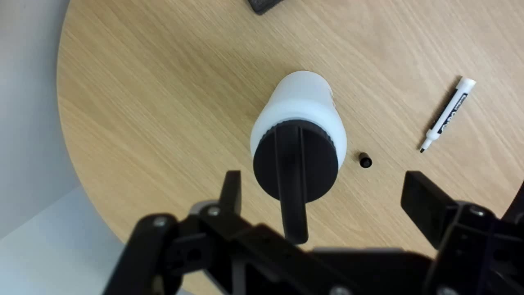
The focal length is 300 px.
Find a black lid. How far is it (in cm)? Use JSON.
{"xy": [295, 161], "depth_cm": 20.4}
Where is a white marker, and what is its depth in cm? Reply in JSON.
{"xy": [466, 83], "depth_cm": 40.6}
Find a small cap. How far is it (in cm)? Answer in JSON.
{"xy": [364, 160], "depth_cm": 45.8}
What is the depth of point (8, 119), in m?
0.53
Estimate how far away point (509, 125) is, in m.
0.43
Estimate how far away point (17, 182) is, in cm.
63.1
